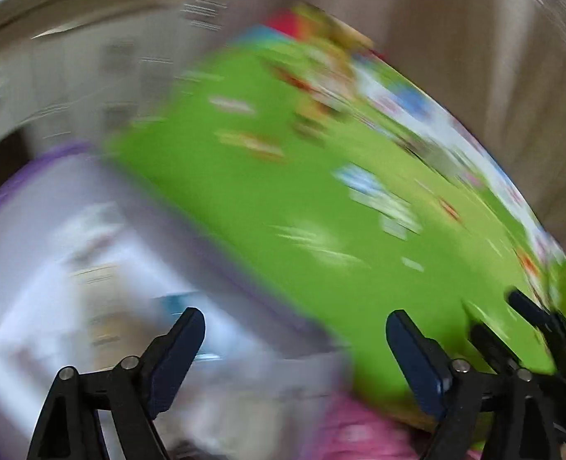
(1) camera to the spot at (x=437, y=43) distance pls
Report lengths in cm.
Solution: approx. 38.5 centimetres
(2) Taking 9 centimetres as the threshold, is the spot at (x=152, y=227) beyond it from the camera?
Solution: yep
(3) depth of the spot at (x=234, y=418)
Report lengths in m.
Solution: approx. 0.197 metres
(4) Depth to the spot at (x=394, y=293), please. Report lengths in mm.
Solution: approx. 211 millimetres
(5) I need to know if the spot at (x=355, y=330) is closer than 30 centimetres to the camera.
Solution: yep
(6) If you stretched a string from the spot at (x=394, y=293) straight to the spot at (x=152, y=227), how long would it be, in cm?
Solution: approx. 21.4 centimetres
